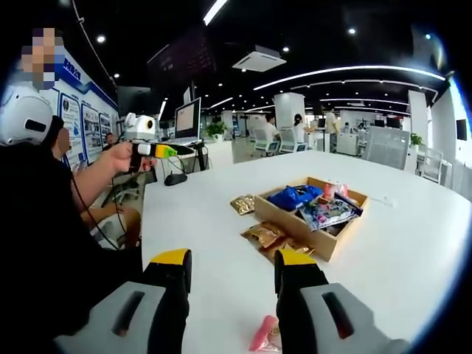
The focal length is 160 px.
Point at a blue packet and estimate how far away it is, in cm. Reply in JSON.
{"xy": [294, 197], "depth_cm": 24.9}
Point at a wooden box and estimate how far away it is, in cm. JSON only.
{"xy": [295, 225], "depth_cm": 23.9}
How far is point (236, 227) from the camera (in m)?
0.31
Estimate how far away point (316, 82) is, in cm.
392.3
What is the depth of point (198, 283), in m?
0.18
